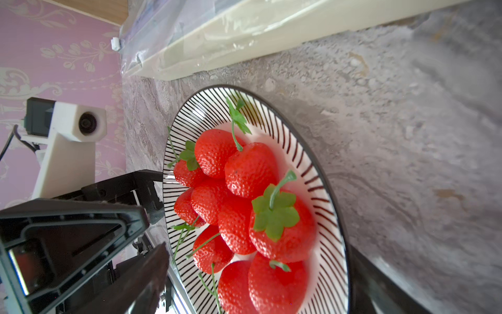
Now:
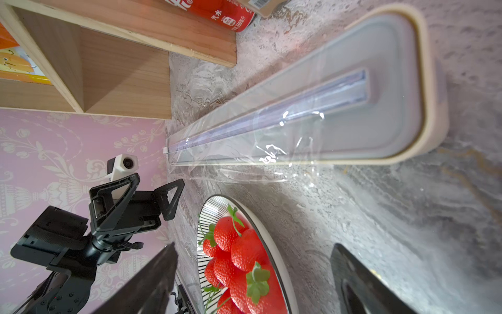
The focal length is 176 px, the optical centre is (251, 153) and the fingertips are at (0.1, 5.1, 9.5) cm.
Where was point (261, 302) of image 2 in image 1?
[282, 235]
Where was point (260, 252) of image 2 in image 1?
[272, 169]
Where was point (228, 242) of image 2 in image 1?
[218, 163]
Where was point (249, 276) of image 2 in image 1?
[259, 203]
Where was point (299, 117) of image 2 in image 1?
out of view
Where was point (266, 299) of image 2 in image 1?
[292, 231]
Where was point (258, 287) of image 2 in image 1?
[278, 216]
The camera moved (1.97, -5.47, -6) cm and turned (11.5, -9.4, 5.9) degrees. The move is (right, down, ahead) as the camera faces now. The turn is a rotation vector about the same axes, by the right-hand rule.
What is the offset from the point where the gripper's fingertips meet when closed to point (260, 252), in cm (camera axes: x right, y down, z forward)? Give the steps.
Same point in image 1: (272, 169)
Lens distortion: small, but non-square pixels can throw off triangulation
Depth ~ 17.6 cm
Right of the camera ~ 0.9 cm
Down from the camera ~ 9.2 cm
Offset = (right, down, depth) - fingertips = (0.9, 9.2, 17.6) - (0.1, 5.1, 9.5) = (0.8, 4.1, 8.1) cm
Would closing now pinch that exact spot? no
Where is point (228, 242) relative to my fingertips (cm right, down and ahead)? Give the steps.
Same point in image 1: (218, 163)
Lens distortion: small, but non-square pixels can throw off triangulation
Depth ~ 20.9 cm
Right of the camera ~ -2.7 cm
Down from the camera ~ 9.9 cm
Offset = (right, down, depth) - fingertips = (-2.7, 9.9, 20.9) - (0.1, 5.1, 9.5) = (-2.8, 4.8, 11.4) cm
Would closing now pinch that exact spot? no
